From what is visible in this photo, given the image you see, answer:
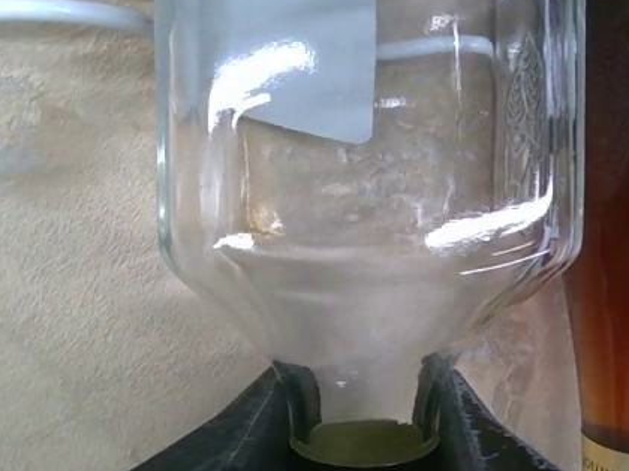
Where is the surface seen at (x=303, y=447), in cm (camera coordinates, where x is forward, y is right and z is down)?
(11.6, -0.2, 3.9)

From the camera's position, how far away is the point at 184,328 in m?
0.158

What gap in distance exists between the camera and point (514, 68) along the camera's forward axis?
0.329ft

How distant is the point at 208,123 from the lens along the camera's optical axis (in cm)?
10.2

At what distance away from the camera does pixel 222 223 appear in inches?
4.09

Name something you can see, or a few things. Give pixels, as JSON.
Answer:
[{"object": "clear glass bottle", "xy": [366, 135]}]

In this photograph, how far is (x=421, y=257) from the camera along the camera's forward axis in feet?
0.336

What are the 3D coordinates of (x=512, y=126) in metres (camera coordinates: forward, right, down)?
(0.102, 0.032, -0.018)

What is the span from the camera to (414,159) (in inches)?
3.99

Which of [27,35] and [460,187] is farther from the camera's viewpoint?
[27,35]

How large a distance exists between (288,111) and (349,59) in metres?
0.012

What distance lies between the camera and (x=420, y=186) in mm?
102

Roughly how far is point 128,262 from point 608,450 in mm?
128

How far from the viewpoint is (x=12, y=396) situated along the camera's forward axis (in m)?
0.145

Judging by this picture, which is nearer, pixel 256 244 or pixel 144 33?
pixel 256 244

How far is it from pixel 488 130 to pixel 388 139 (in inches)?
0.64

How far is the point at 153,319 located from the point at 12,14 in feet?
0.230
